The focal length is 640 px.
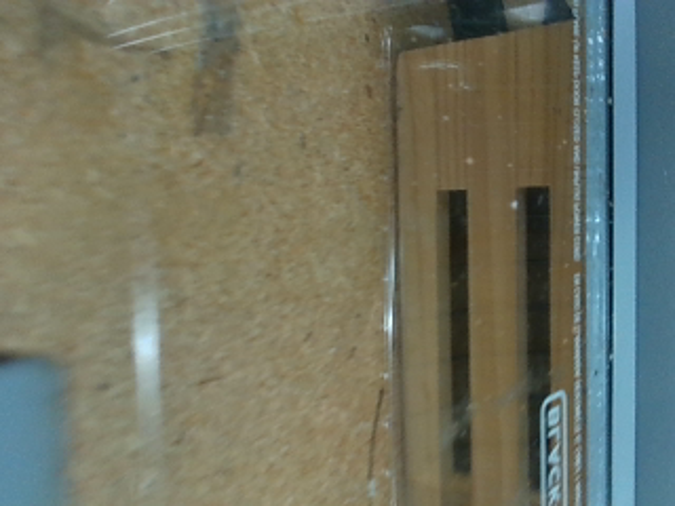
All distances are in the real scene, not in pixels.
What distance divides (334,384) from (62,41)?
0.364 ft

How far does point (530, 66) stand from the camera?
179 millimetres

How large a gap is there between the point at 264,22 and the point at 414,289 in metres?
0.093

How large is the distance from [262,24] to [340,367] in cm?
9.4

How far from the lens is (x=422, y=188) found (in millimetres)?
201

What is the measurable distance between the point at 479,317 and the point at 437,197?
0.039 metres

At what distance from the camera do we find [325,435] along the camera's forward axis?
18.0 centimetres

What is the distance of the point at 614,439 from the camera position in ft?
0.556

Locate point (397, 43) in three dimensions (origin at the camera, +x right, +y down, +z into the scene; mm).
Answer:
(16, -65, 203)

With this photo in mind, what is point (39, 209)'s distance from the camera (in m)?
0.113

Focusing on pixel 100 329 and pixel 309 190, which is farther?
pixel 309 190

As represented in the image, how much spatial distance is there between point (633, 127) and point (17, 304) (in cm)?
14.4

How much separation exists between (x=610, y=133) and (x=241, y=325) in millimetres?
102

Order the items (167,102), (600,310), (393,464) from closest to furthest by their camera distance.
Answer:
(167,102) < (600,310) < (393,464)

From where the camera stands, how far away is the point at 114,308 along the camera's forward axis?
126 mm

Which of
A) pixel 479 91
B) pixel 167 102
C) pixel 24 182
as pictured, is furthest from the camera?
pixel 479 91

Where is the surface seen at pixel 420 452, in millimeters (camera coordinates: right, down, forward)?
(24, 65, 210)

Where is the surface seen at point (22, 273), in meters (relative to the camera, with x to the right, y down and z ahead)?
(-0.056, 0.004, 0.111)

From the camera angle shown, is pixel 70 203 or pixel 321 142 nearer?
pixel 70 203

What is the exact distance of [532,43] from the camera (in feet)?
0.584

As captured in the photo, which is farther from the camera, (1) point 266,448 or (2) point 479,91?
(2) point 479,91

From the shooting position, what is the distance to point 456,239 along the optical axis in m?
0.196

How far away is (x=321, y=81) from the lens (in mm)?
174
